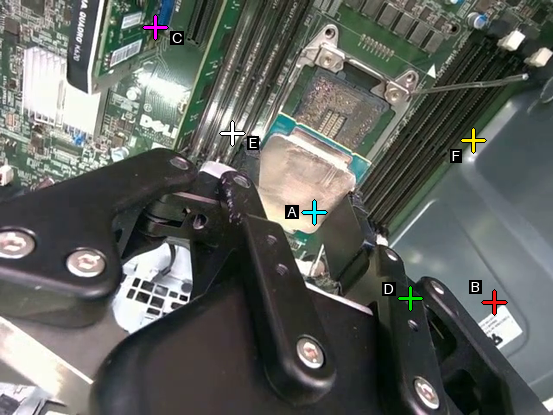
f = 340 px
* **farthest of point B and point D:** point B
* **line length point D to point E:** 162 mm
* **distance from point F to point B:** 109 mm
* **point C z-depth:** 181 mm
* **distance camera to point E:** 224 mm
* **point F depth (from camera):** 227 mm
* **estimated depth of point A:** 156 mm
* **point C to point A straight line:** 130 mm
